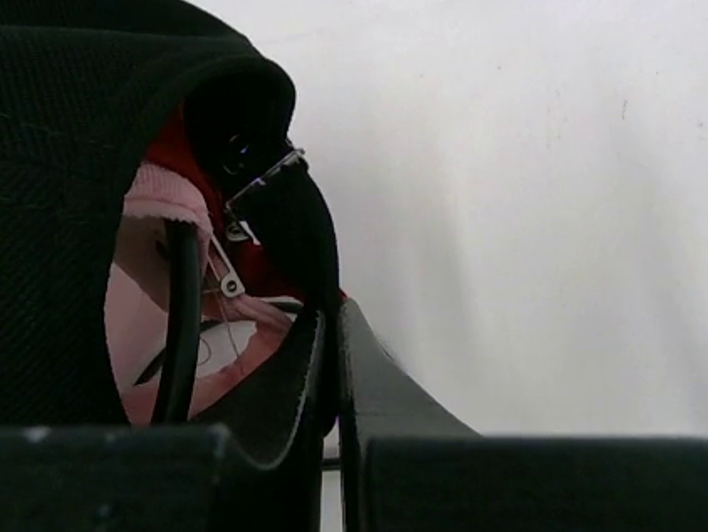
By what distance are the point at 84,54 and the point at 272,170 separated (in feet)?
0.157

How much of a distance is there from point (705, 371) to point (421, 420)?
207 millimetres

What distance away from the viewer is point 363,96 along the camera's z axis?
32.6 centimetres

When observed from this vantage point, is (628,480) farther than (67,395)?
No

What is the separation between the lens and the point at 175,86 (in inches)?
4.45

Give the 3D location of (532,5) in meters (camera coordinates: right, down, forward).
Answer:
(0.089, -0.130, 0.324)

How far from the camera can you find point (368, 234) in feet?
0.982

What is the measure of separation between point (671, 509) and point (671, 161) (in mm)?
280

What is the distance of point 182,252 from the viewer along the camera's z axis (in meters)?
0.140

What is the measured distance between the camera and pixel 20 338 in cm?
9.3

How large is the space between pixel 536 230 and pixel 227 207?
6.75 inches

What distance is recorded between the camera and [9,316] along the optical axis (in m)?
0.093

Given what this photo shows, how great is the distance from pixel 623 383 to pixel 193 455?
248 mm

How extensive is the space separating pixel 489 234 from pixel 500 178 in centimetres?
2.7

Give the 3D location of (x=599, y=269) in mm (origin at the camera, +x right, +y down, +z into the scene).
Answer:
(101, 1, 271)

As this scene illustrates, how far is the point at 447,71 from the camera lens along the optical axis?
321 millimetres

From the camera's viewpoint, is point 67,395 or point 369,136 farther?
point 369,136

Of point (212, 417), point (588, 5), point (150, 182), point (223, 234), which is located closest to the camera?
point (212, 417)

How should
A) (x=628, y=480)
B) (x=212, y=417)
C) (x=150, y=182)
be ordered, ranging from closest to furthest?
(x=628, y=480) → (x=212, y=417) → (x=150, y=182)

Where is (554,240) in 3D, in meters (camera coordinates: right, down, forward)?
(0.085, -0.011, 0.279)

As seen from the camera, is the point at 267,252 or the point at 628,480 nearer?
the point at 628,480

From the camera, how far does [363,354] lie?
0.113 m

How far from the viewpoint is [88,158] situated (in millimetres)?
102
